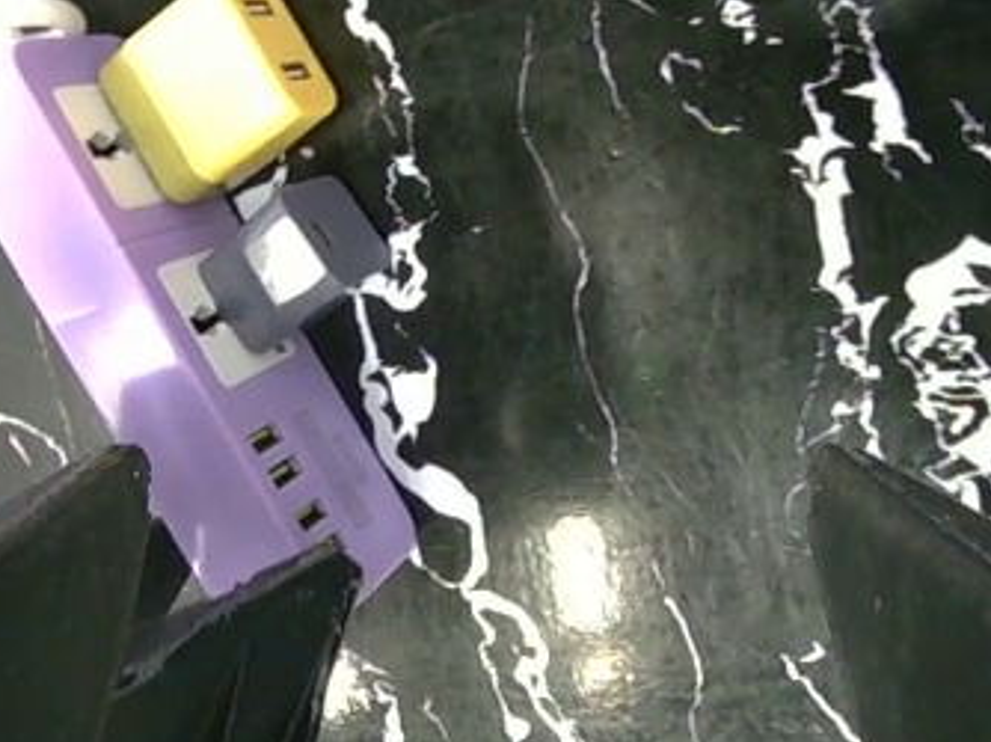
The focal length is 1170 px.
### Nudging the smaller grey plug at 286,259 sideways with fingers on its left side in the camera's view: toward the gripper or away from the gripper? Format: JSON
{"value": "toward the gripper"}

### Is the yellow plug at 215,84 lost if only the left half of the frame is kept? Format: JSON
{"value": "no"}

